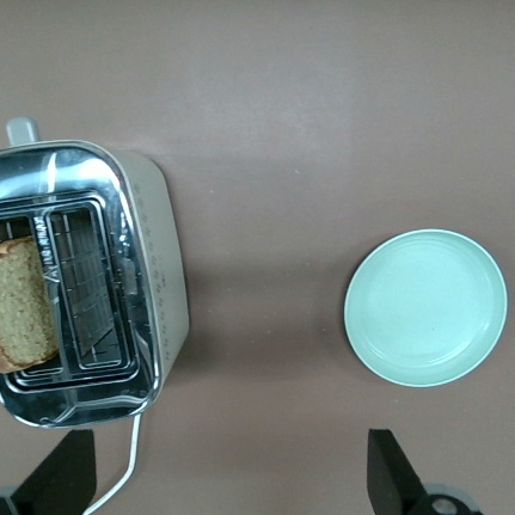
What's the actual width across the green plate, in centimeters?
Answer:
19.8 centimeters.
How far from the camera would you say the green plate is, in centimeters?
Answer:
57.5 centimeters.
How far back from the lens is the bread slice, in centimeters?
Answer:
37.1 centimeters.
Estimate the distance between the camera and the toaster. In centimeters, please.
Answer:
38.0 centimeters.
